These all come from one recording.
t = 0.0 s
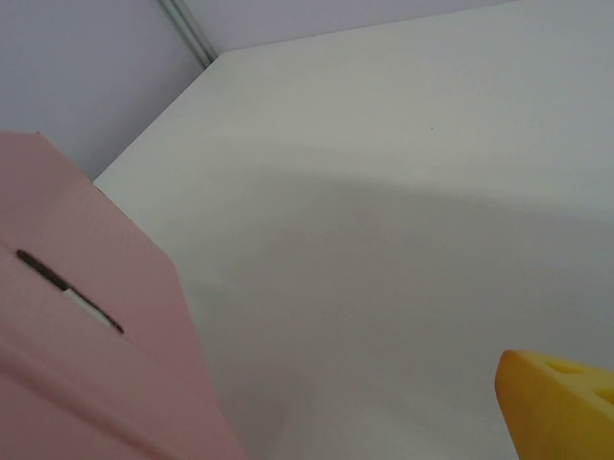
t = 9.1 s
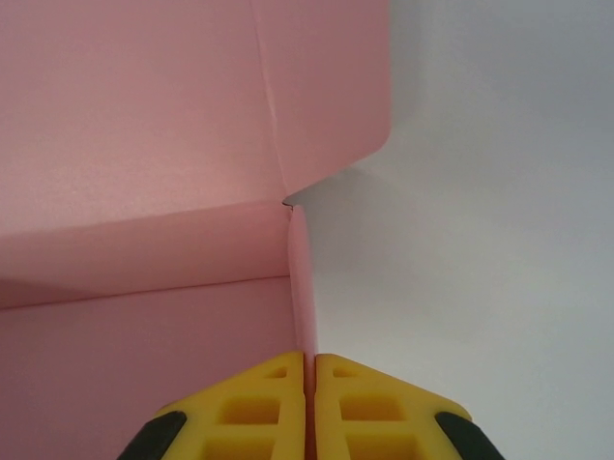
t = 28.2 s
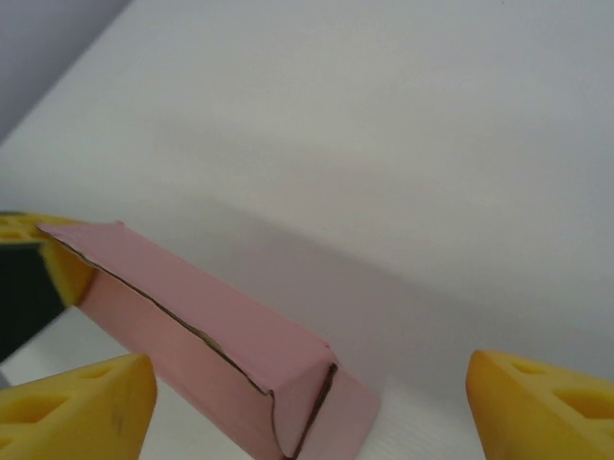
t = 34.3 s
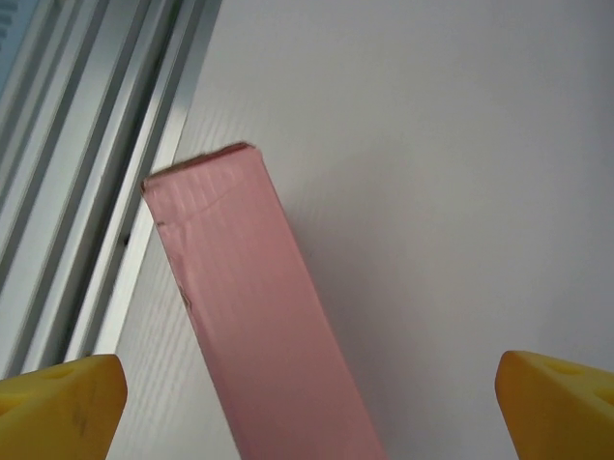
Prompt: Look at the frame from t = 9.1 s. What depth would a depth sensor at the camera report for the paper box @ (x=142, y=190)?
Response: 0.13 m

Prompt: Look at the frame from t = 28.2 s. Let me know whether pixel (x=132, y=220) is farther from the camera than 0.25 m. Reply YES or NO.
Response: YES

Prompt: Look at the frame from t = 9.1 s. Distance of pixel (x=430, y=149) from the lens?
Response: 0.13 m

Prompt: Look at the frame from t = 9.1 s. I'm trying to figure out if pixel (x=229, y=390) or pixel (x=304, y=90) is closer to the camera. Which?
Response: pixel (x=229, y=390)

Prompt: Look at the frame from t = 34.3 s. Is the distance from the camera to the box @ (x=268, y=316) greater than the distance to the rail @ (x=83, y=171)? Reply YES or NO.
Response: NO

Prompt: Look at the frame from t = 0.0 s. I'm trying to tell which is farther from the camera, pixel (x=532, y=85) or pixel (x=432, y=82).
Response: pixel (x=432, y=82)

